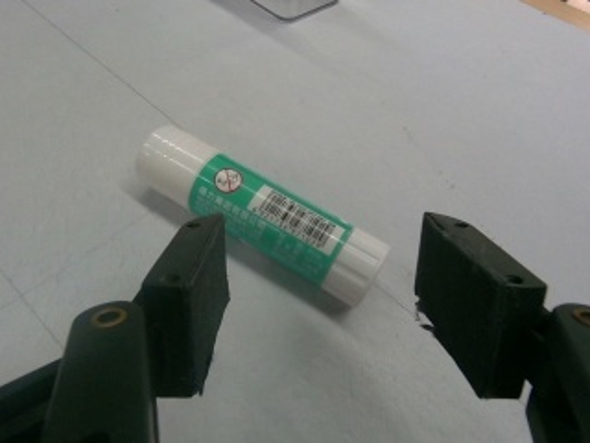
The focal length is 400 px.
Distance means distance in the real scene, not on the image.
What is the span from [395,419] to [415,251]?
0.218 ft

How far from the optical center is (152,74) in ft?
0.680

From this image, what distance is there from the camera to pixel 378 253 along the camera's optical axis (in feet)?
0.439

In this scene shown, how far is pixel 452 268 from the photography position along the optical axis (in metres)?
0.083

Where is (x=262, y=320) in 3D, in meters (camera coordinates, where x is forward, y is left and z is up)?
(0.141, 0.011, -0.035)

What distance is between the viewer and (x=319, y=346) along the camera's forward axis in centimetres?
13.8

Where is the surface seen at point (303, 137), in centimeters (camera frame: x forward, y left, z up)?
(19.7, -0.4, 4.1)

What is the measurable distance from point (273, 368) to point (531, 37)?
0.982ft

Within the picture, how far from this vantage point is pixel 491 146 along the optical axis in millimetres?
214

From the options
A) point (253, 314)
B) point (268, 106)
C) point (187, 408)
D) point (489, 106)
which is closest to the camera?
point (187, 408)

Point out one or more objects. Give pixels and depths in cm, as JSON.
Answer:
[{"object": "single white-and-green cylindrical glue stick", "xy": [260, 215], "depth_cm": 13.8}]

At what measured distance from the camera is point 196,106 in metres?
0.198

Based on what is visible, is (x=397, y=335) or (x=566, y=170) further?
(x=566, y=170)

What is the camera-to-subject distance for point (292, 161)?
186 millimetres

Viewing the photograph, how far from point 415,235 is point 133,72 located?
16.2 cm

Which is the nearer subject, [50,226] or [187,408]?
[187,408]

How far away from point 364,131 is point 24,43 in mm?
185

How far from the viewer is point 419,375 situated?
0.138 metres
